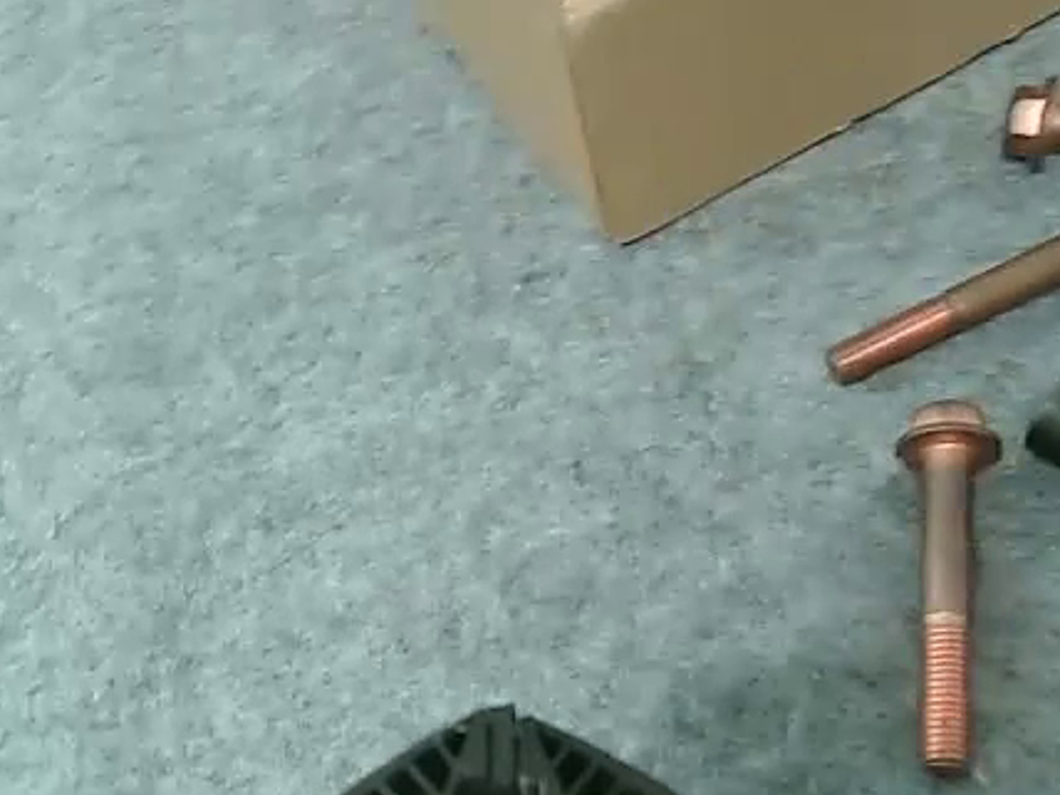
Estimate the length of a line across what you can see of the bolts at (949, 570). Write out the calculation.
Physical size ≈ 7.5 cm
Opposite edges: (949, 402), (949, 776)
Size in pixels = 776 - 402 = 374 px
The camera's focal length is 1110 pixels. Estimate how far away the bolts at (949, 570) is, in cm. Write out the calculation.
Depth = focal length · physical size / size in pixels = 1110 · 7.5 / 374 = 22.3 cm
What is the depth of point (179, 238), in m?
0.315
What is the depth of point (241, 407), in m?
0.281
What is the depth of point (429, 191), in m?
0.307
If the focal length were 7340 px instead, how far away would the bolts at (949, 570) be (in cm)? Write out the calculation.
Depth = focal length · physical size / size in pixels = 7340 · 7.5 / 374 = 147.2 cm
